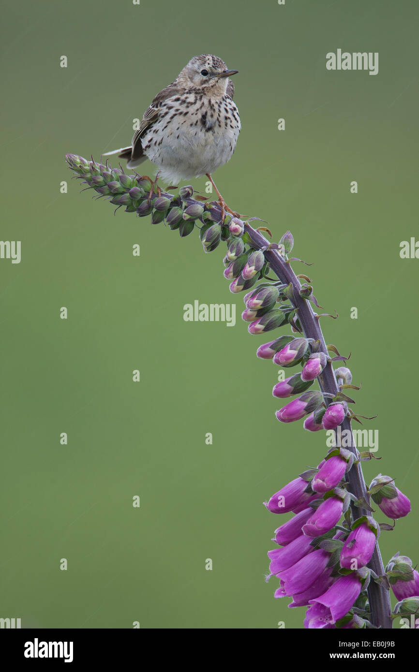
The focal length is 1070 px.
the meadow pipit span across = 6.5 centimeters
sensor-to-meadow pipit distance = 73.1 centimeters
